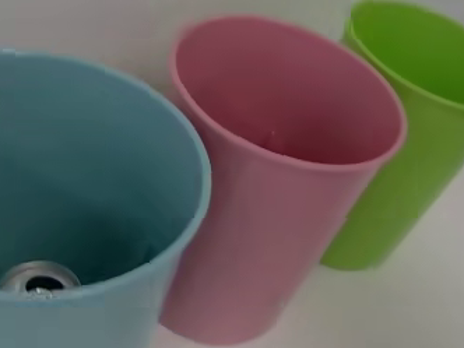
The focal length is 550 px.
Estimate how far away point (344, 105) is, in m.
0.43
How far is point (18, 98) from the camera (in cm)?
30.8
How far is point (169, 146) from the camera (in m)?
0.31
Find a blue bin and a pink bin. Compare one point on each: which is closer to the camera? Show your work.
Blue bin: pixel (113, 182), depth ≈ 35.7 cm
Pink bin: pixel (288, 136), depth ≈ 46.5 cm
Comparison: 35.7 < 46.5
Closer to the camera: blue bin
